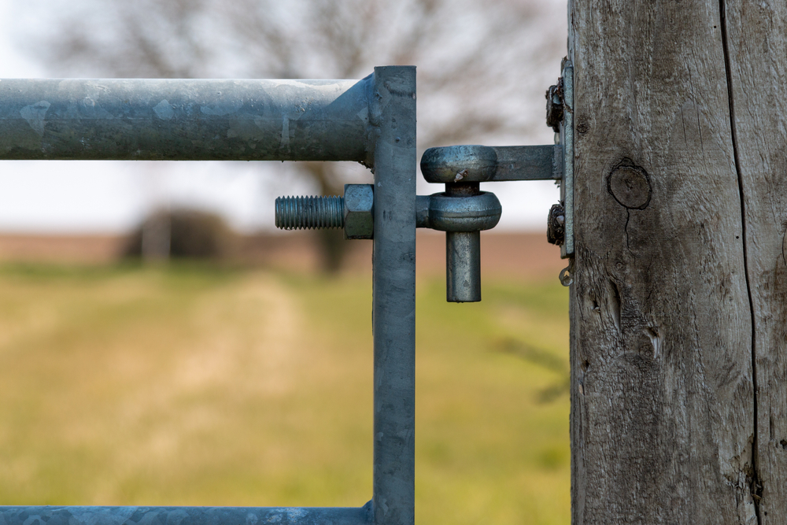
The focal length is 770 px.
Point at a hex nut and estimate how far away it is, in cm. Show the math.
Position in the image: (359, 211)
Opposite edges: (359, 184), (359, 238)
Size in pixels = 238 - 184 = 54 px
Real size ~ 3.2 cm
Depth = focal length * real size / size in pixels = 770 * 3.2 / 54 = 45.6 cm
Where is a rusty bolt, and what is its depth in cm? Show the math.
Position in the image: (555, 105)
Opposite edges: (555, 132), (558, 79)
Size in pixels = sqrt((558 - 555)**2 + (132 - 79)**2) = 53 px
Real size ~ 3.4 cm
Depth = focal length * real size / size in pixels = 770 * 3.4 / 53 = 49.4 cm
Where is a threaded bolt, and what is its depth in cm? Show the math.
Position in the image: (309, 212)
Opposite edges: (276, 213), (343, 212)
Size in pixels = sqrt((343 - 276)**2 + (213 - 212)**2) = 67 px
Real size ~ 4.1 cm
Depth = focal length * real size / size in pixels = 770 * 4.1 / 67 = 47.1 cm
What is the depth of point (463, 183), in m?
0.481
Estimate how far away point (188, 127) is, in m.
0.445
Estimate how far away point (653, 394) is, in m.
0.466
